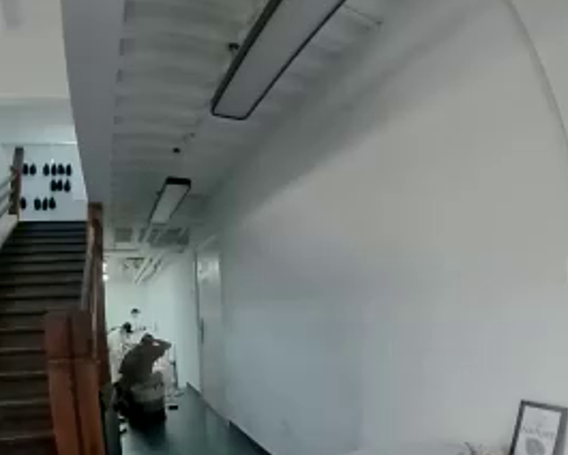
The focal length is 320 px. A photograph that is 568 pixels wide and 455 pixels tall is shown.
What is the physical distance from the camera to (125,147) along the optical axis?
2.500 m

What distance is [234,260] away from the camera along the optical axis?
312.9cm

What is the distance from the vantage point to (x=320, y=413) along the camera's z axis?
1740 mm

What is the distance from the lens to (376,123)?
5.235ft

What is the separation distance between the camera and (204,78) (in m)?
1.913

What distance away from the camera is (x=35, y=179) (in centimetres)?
572.7

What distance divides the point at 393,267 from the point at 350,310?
35.8 centimetres

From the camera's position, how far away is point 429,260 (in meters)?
1.266

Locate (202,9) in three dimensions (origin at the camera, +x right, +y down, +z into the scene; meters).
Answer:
(-0.345, -1.038, 1.420)

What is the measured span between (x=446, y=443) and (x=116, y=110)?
2.580 m

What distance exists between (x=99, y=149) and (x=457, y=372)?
2421mm

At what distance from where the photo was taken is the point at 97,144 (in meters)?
2.010

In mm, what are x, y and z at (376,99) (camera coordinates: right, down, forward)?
(452, -629, 1600)

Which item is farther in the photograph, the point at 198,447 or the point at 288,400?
the point at 198,447

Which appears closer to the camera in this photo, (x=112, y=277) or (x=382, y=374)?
(x=382, y=374)

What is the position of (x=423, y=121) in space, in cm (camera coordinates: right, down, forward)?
(58.0, -45.3, 134.9)

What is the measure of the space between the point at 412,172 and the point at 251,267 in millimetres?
1693

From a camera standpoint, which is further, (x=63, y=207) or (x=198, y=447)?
(x=63, y=207)

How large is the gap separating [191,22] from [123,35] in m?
0.347

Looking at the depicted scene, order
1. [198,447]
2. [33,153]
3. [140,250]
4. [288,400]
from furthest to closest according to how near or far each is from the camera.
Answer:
[33,153]
[140,250]
[198,447]
[288,400]

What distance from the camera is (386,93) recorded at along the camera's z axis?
153.9 cm

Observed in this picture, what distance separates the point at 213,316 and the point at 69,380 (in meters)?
2.848

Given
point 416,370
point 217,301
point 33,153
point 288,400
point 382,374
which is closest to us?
point 416,370
